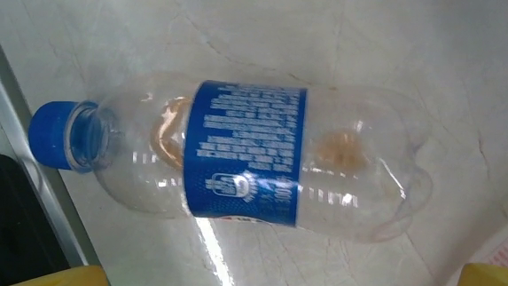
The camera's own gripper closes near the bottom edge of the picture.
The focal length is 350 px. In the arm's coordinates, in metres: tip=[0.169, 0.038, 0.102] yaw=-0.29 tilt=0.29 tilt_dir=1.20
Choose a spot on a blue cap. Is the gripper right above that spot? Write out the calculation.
Blue cap: at (48, 124)
Where the gripper would land: (278, 229)
Gap right in the picture ≈ -0.092 m
Gap up in the picture ≈ 0.039 m
Picture right, in the arm's axes = (cos(yaw), sin(yaw)) = (cos(-0.29), sin(-0.29)) = (0.958, -0.286)
Picture up, in the arm's axes = (-sin(yaw), cos(yaw)) = (0.286, 0.958)
Move = gap right × picture right + gap up × picture up = -0.092 × (0.958, -0.286) + 0.039 × (0.286, 0.958) = (-0.077, 0.064) m
Target = tip + move = (0.169, 0.038) + (-0.077, 0.064) = (0.092, 0.102) m
Length of the move = √((-0.077)² + 0.064²) = 0.100 m
Lined up (within 0.02 m)? 0.100 ≥ 0.02, so no
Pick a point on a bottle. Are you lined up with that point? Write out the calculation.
Bottle: at (215, 146)
Where the gripper would land: (278, 229)
Gap right in the picture ≈ -0.021 m
Gap up in the picture ≈ 0.032 m
Picture right, in the arm's axes = (cos(yaw), sin(yaw)) = (cos(-0.29), sin(-0.29)) = (0.958, -0.286)
Picture up, in the arm's axes = (-sin(yaw), cos(yaw)) = (0.286, 0.958)
Move = gap right × picture right + gap up × picture up = -0.021 × (0.958, -0.286) + 0.032 × (0.286, 0.958) = (-0.011, 0.037) m
Target = tip + move = (0.169, 0.038) + (-0.011, 0.037) = (0.158, 0.075) m
Length of the move = √((-0.011)² + 0.037²) = 0.039 m
Lined up (within 0.02 m)? 0.039 ≥ 0.02, so no
